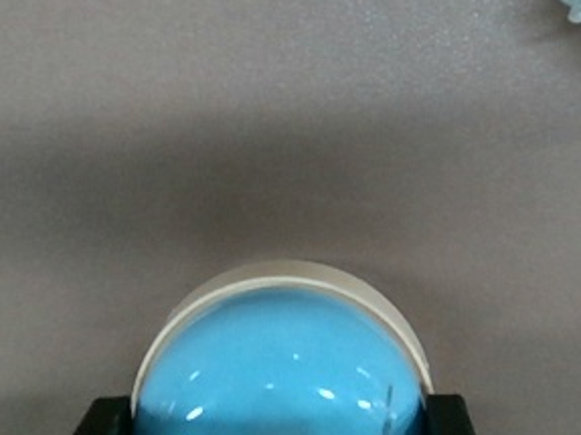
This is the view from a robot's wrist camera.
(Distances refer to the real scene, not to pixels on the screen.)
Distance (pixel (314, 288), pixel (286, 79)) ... 1.7 inches
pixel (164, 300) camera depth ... 6.8 inches
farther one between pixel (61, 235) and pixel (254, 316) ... pixel (61, 235)
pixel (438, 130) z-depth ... 6.4 inches
